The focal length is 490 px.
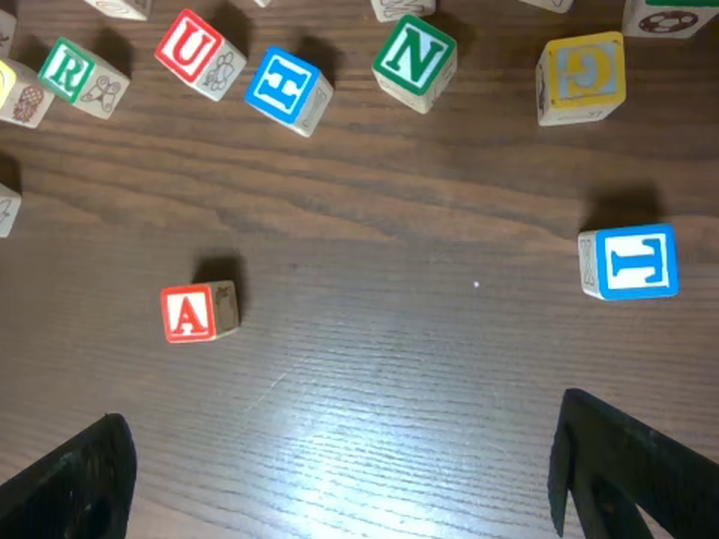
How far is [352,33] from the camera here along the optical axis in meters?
0.257

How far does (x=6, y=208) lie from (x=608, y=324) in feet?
1.164

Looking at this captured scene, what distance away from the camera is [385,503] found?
26.5 centimetres

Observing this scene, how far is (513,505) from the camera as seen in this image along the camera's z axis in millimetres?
252

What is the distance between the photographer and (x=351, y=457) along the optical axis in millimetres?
267

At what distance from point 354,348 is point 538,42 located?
17.9cm

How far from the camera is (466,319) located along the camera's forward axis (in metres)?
0.252

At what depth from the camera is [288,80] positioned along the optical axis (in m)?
0.233

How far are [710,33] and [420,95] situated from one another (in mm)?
134

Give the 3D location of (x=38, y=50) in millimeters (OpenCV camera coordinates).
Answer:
(-205, -140, 294)

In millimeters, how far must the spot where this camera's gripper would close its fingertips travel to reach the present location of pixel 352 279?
170

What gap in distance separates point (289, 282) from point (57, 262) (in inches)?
6.18

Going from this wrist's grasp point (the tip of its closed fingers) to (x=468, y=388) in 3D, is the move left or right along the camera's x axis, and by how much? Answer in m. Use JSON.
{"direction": "right", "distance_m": 0.061}

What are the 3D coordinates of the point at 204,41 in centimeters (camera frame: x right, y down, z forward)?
(-7.9, -11.6, 24.1)

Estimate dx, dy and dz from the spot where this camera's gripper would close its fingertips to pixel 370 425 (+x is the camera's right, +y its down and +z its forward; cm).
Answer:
(1.2, 5.0, 16.9)

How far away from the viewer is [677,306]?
0.769 ft

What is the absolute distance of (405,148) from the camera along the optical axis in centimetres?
25.5

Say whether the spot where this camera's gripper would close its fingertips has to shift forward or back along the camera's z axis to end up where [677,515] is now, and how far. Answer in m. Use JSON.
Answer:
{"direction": "back", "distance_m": 0.028}

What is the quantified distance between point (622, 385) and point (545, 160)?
0.115 meters

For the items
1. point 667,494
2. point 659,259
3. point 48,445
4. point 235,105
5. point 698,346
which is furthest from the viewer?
point 48,445

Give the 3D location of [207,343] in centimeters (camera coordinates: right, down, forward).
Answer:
(-8.9, 4.4, 28.1)

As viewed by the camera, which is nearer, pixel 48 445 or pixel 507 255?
pixel 507 255

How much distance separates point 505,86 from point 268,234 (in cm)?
14.5

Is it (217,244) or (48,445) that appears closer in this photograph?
(217,244)

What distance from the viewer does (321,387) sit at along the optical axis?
26.9 cm

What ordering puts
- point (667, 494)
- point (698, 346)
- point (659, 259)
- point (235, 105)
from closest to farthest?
point (667, 494), point (659, 259), point (698, 346), point (235, 105)

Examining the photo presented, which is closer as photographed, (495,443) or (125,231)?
(495,443)
